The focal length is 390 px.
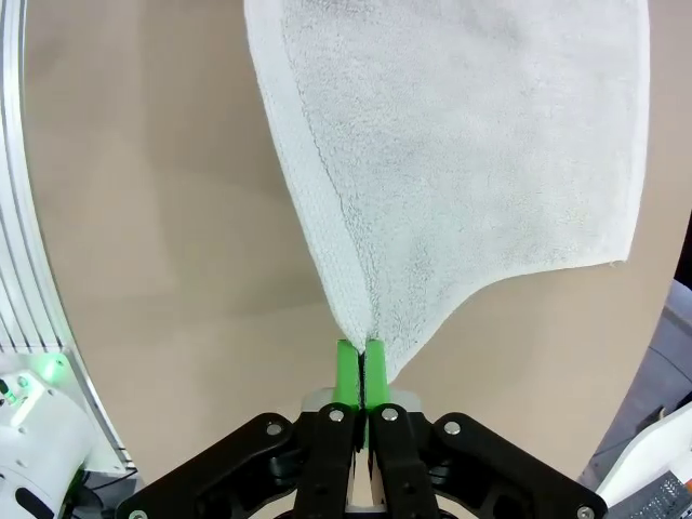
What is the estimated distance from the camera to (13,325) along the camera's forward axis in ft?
1.22

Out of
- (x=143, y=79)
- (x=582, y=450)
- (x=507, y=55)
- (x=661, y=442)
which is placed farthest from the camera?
(x=661, y=442)

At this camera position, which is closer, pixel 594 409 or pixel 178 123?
pixel 178 123

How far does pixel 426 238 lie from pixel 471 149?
0.216 feet

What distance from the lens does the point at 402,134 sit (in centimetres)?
21.6

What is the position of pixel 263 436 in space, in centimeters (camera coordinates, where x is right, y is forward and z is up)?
(-2.2, 9.6, -4.4)

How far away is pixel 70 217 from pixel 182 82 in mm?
117

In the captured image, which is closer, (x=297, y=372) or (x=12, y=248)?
(x=297, y=372)

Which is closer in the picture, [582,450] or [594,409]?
[594,409]

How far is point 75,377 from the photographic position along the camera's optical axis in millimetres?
407

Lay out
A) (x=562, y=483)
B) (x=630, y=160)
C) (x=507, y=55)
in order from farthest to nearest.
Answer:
(x=630, y=160)
(x=507, y=55)
(x=562, y=483)

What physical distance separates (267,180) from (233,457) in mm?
176

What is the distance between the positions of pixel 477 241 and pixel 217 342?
0.650 ft

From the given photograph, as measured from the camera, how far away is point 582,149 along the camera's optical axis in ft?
0.82

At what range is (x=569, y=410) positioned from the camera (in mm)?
389

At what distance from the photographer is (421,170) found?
0.23 m

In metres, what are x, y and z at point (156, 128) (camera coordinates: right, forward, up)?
(-0.114, 0.204, 0.084)

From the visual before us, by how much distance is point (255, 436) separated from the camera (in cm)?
9.5

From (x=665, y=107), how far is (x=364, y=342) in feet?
1.15

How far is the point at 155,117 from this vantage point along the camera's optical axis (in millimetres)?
202

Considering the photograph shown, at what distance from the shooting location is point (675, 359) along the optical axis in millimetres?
1935

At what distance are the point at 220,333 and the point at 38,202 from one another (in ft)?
0.54

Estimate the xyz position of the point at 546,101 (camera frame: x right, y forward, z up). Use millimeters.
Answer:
(139, 231, 117)
